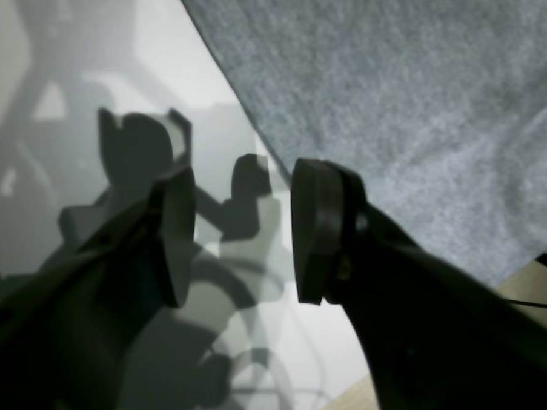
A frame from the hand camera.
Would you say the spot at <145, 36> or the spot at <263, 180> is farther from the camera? The more distant is the spot at <263, 180>.
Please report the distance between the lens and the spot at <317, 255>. Depth: 8.7 cm.
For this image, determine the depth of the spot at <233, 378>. 20.9 cm.
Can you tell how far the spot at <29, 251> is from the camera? Estimated at 15.7 cm.
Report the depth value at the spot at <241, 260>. Its depth is about 18.0 cm.
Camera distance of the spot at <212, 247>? The camera is 17.4 cm from the spot at <212, 247>.
